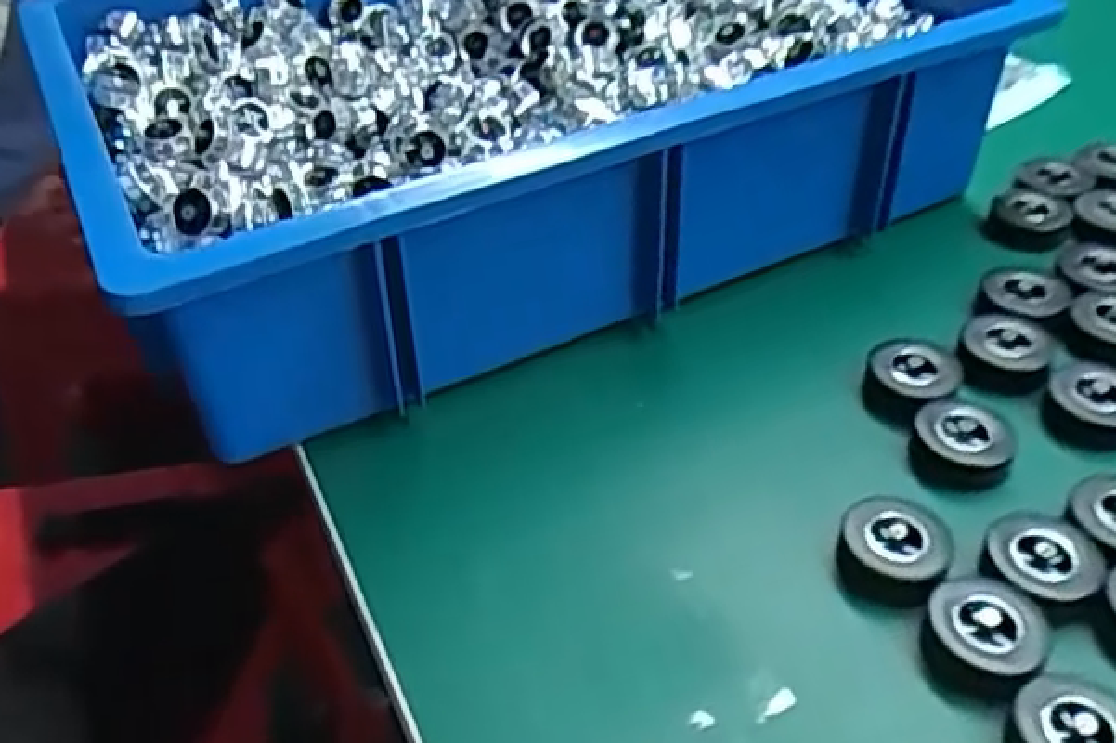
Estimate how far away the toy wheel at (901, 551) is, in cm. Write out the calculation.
Edges: (835, 551), (953, 551)
Physical size ≈ 4.2 cm
Size in the image = 953 − 835 = 118 px
Focal length ≈ 1050 px
Depth = focal length × physical size ÷ size in the image = 1050 × 4.2 ÷ 118 = 37.4 cm
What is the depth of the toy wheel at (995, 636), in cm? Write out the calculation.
Edges: (926, 625), (1048, 626)
Physical size ≈ 4.0 cm
Size in the image = √((1048 − 926)² + (626 − 625)²) = 122 px
Depth = focal length × physical size ÷ size in the image = 1050 × 4.0 ÷ 122 = 34.4 cm
